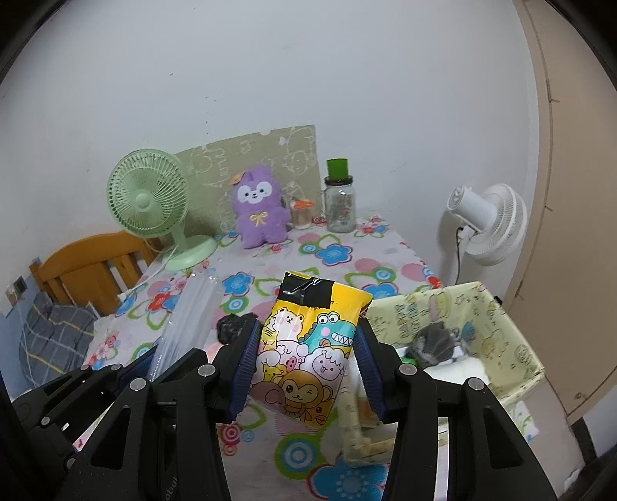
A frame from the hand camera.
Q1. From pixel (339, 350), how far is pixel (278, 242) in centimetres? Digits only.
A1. 52.4

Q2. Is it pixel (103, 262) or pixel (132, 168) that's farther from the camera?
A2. pixel (103, 262)

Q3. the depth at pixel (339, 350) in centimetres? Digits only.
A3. 10.6

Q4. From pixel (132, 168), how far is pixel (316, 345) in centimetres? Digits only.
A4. 53.5

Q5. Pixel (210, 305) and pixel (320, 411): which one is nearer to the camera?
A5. pixel (320, 411)

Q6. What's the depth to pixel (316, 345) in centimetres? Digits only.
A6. 10.9

